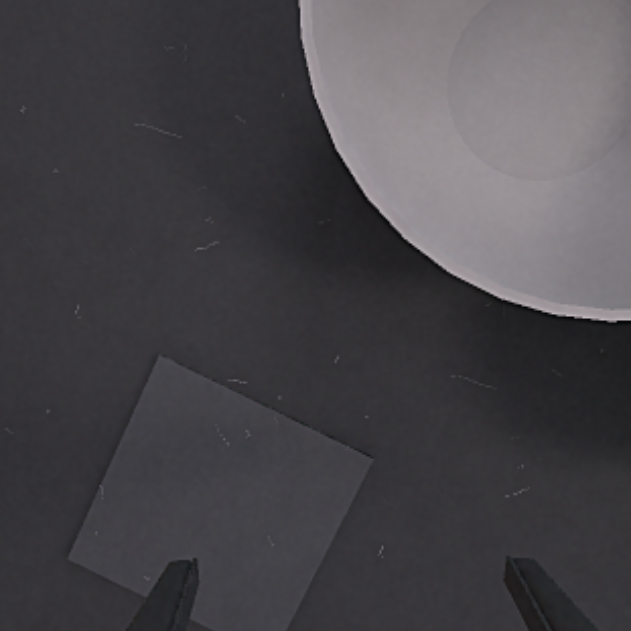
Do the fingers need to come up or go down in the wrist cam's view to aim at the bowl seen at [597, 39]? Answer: Up
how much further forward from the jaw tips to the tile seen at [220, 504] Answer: About 71mm
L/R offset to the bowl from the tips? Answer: Right: 92mm
